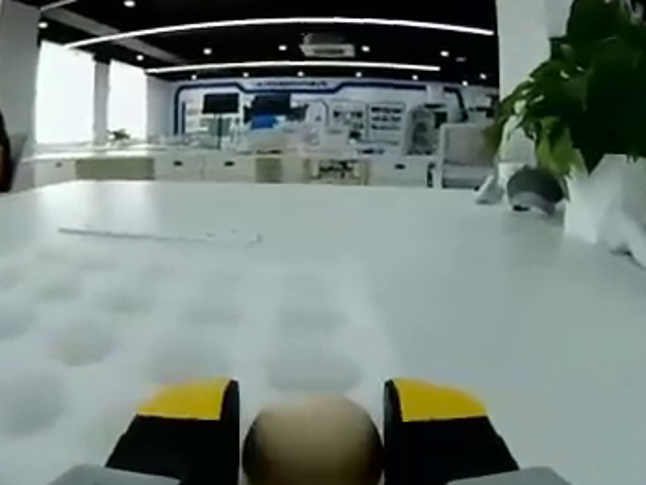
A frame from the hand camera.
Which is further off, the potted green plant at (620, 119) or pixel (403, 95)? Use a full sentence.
In this photo, of the potted green plant at (620, 119) and pixel (403, 95), the more distant one is pixel (403, 95).

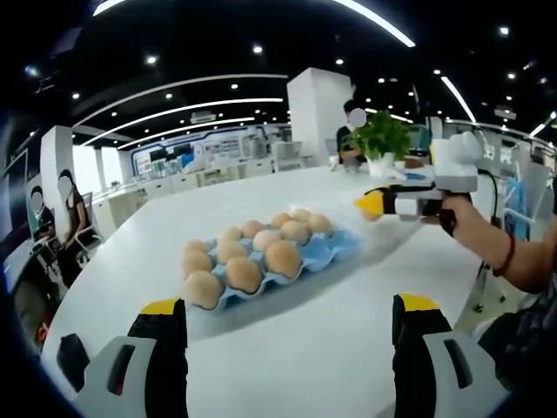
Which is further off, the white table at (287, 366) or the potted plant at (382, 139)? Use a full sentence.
In this photo, of the white table at (287, 366) and the potted plant at (382, 139), the more distant one is the potted plant.

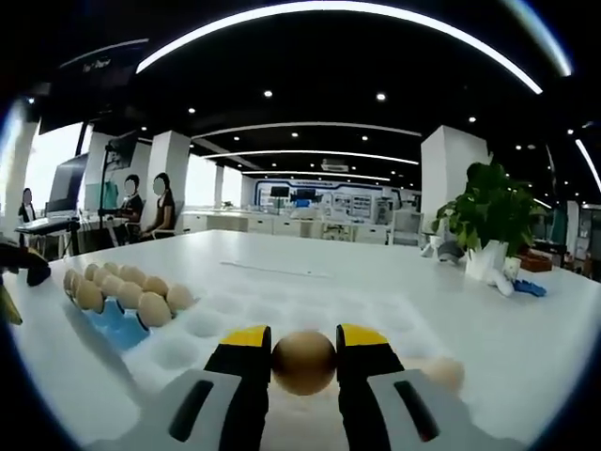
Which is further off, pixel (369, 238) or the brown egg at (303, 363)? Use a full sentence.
In this photo, of pixel (369, 238) and the brown egg at (303, 363), the more distant one is pixel (369, 238).

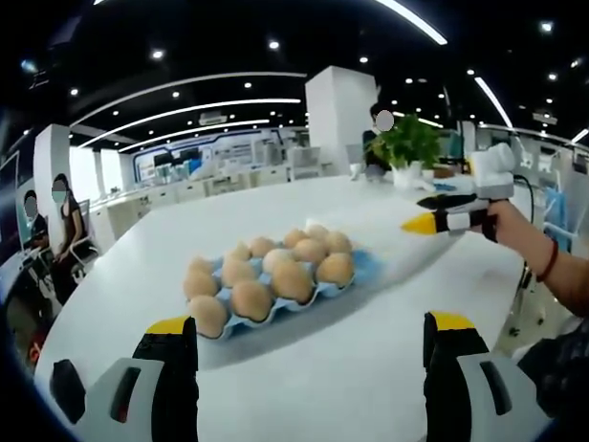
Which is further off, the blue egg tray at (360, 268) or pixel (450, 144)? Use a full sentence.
In this photo, of the blue egg tray at (360, 268) and pixel (450, 144), the more distant one is pixel (450, 144).

